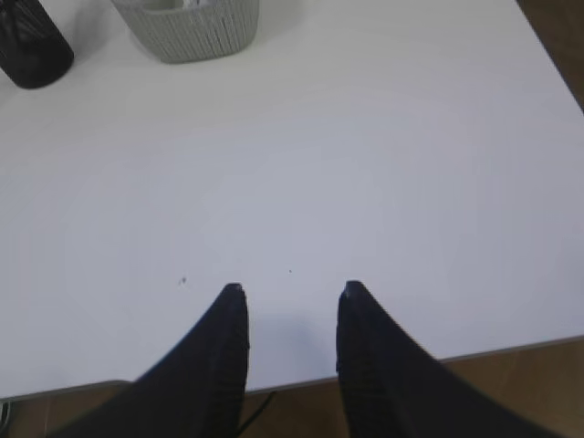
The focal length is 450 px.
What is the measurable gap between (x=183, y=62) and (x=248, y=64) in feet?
0.256

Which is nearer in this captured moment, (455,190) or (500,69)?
(455,190)

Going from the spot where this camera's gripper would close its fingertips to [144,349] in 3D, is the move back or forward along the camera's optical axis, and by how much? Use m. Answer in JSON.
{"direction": "forward", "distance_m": 0.245}

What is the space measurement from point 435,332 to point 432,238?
0.078 meters

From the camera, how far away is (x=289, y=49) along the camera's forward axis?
0.513 metres

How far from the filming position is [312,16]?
0.534m

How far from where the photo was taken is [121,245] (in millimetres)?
416

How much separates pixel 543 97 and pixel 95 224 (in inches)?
17.62

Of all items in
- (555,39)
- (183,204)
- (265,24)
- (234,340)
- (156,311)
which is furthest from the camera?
(555,39)

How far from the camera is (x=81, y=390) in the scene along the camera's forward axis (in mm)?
364

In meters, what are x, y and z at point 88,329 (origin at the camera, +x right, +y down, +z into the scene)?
(-0.173, 0.108, 0.381)

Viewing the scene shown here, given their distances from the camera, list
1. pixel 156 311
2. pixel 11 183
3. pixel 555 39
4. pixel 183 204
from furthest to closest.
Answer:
pixel 555 39 > pixel 11 183 > pixel 183 204 > pixel 156 311

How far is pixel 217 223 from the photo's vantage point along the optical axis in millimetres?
415

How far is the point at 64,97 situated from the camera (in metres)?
0.523

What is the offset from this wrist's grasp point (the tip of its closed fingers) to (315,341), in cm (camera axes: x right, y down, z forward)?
(1.8, 8.4, 23.0)

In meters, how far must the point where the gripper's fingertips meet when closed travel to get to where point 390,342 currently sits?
0.040

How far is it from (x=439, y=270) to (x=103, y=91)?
16.26 inches

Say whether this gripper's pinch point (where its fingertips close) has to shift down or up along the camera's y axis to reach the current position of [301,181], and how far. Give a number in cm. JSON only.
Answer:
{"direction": "up", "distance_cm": 4.5}

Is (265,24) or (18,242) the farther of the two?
(265,24)

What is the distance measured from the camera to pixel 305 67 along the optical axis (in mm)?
496

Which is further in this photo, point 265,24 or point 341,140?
point 265,24

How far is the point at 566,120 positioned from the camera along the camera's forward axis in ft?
1.374

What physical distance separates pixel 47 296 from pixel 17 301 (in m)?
0.028

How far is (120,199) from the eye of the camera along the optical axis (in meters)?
0.442

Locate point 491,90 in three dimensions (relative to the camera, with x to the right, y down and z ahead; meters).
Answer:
(0.196, -0.110, 0.447)

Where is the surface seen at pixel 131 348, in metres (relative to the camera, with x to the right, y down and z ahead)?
(-0.132, 0.120, 0.368)
